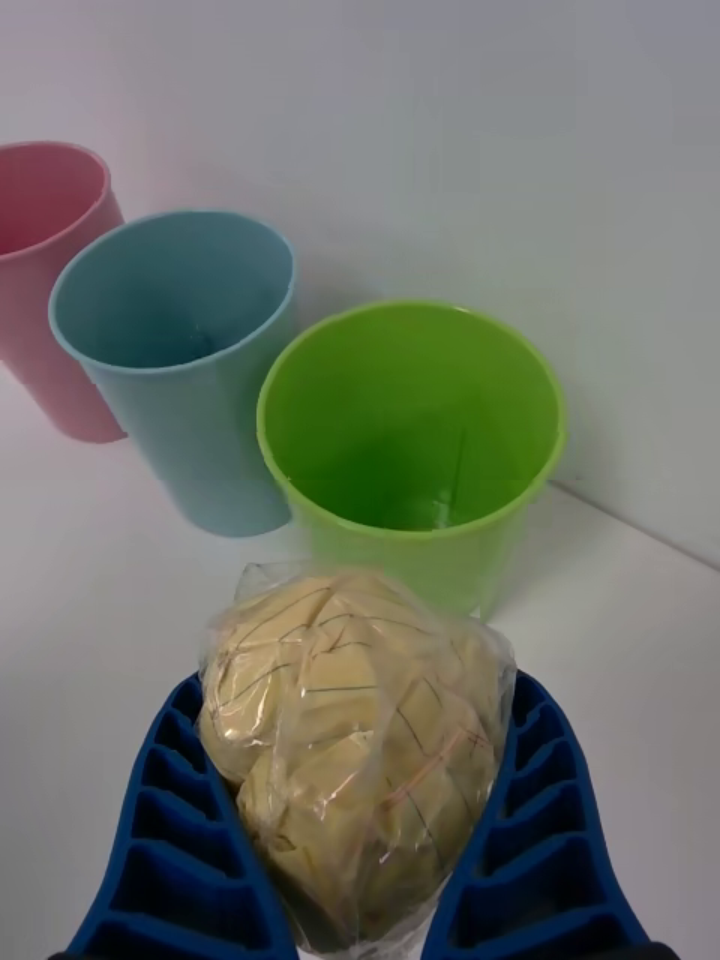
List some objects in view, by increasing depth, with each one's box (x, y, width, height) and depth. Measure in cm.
- green plastic cup: [258, 302, 308, 313]; 47.8 cm
- light blue plastic cup: [50, 210, 246, 326]; 50.7 cm
- pink plastic cup: [0, 142, 124, 300]; 53.4 cm

